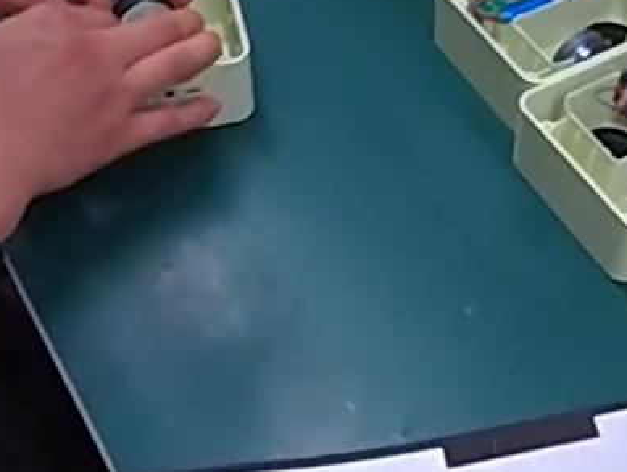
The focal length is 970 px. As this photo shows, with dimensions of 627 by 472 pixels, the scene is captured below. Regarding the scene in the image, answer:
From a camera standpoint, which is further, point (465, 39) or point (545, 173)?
point (465, 39)

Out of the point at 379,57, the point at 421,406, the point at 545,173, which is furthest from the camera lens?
the point at 379,57

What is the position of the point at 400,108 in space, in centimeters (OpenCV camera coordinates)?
(5.3, -7.8, 59.0)

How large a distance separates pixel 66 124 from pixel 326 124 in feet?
0.546

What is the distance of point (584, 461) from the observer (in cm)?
43.4

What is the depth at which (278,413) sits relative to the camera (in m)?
0.465

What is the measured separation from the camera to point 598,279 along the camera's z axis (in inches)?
19.43

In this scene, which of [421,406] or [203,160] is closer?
[421,406]

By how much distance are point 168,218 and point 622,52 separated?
0.866 ft

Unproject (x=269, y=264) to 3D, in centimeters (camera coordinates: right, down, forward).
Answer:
(-2.2, 1.5, 51.1)

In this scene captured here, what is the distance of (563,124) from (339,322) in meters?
0.160

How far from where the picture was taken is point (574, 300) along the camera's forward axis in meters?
0.488

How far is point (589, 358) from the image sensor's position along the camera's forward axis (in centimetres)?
46.4

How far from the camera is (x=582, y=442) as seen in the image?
439 millimetres

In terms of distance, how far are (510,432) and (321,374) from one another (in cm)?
9.4

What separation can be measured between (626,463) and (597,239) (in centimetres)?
12.4

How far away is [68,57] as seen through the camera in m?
0.466

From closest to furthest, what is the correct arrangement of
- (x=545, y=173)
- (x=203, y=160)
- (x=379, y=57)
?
(x=545, y=173) → (x=203, y=160) → (x=379, y=57)

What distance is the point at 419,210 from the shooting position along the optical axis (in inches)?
21.06

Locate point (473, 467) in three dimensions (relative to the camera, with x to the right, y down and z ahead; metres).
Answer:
(0.072, 0.104, 0.435)

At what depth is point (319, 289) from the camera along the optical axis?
1.646 feet

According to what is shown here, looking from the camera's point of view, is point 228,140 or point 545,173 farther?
point 228,140

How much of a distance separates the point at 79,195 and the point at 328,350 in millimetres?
161
